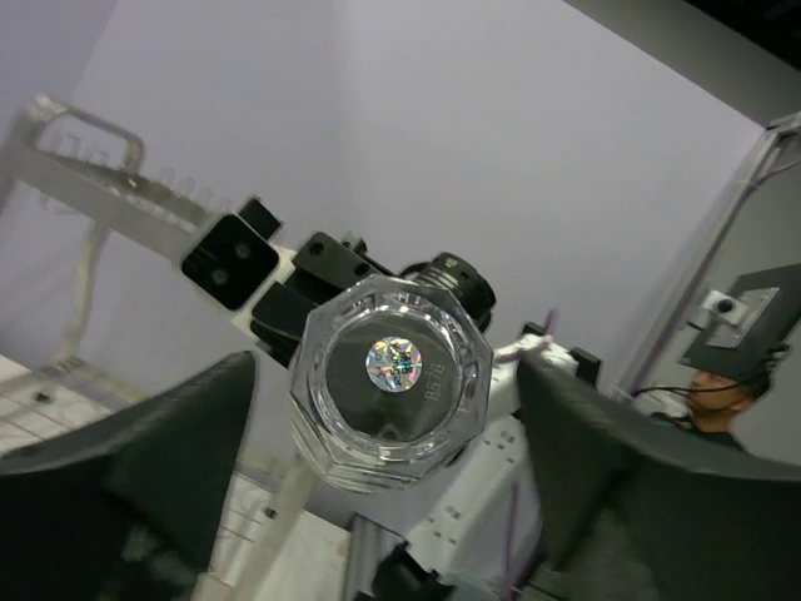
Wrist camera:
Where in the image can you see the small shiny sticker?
(394,363)
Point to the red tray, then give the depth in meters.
I don't see a red tray.
